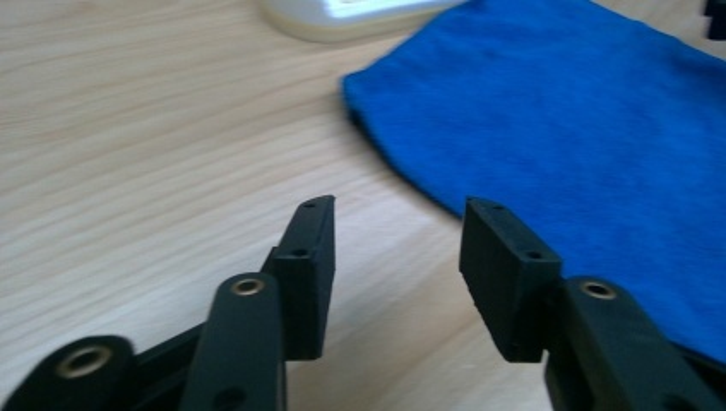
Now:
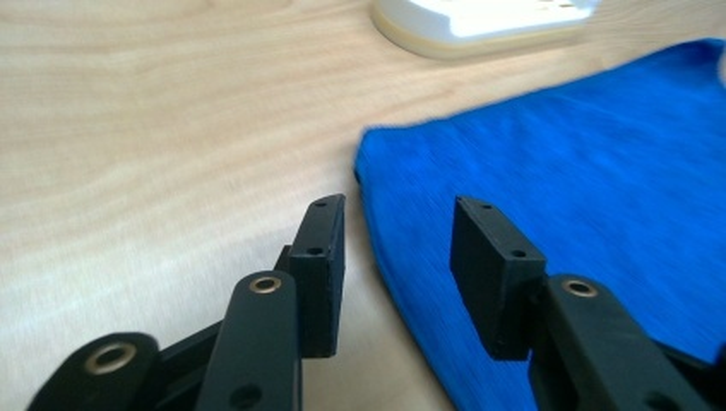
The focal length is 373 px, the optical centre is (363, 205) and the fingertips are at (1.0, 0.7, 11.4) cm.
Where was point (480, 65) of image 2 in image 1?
[367, 45]
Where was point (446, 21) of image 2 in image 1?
[326, 5]
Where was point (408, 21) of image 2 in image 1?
[292, 9]
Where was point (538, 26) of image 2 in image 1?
[419, 4]
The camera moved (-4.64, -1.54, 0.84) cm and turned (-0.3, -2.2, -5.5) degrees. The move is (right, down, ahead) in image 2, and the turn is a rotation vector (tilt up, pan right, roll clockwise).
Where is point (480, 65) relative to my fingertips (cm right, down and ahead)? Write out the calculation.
Same point in image 1: (367, 45)
Lens distortion: small
Corrected for the turn = (367, 45) rotated by (0.3, 2.2, 5.5) degrees = (397, 44)
Shift in x = 397 - 480 = -83 px
Pixels from centre = 397 - 363 = 34 px
Depth = (focal length * move right - pixels from centre * move ahead) / shift = (373 * (-4.64) - 34 * 0.84) / (-83) = (-1730.72 - 28.56) / (-83) = -1759.28 / (-83) = 21.2 cm
Right of the camera = (x - centre x) * depth / focal length = (480 - 363) * 21.2 / 373 = 6.6 cm
Down from the camera = (y - centre y) * depth / focal length = (65 - 205) * 21.2 / 373 = -8.0 cm
From the fingertips = (right, down, depth) - fingertips = (6.6, -8.0, 21.2) - (1.0, 0.7, 11.4) = (5.6, -8.7, 9.8) cm
Between the fingers? no
